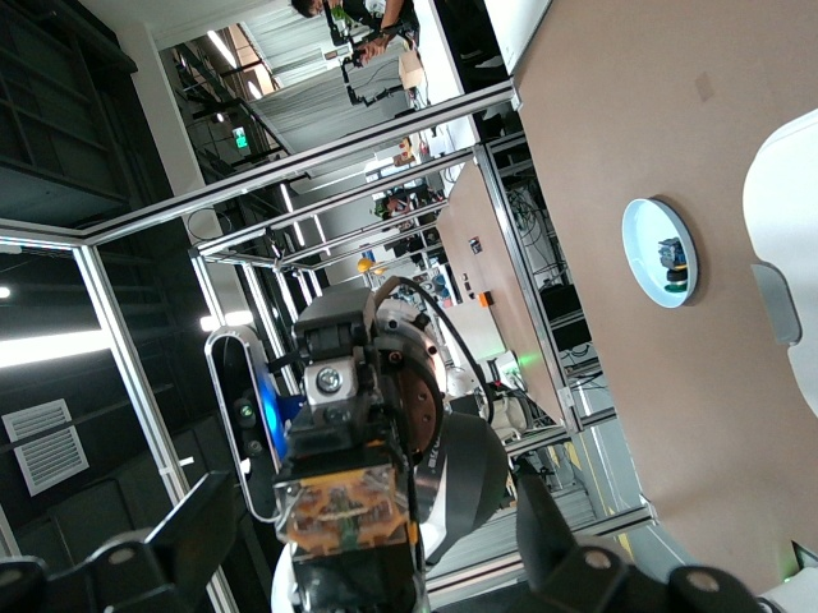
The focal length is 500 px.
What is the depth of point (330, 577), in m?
0.130
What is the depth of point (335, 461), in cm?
13.2
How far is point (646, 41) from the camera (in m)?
0.659
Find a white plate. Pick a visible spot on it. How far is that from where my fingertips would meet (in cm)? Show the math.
Where the fingertips would meet: pixel (379, 488), depth ~ 16.4 cm
White plate: pixel (652, 222), depth ~ 77.2 cm
Forward = object depth - fingertip depth = 77.2 - 16.4 = 60.8 cm
Right of the fingertips ~ 38.8 cm
Down from the fingertips ~ -19.5 cm
Total distance = sqrt(forward**2 + right**2 + down**2) = sqrt(60.8**2 + 38.8**2 + (-19.5)**2) = 74.7 cm
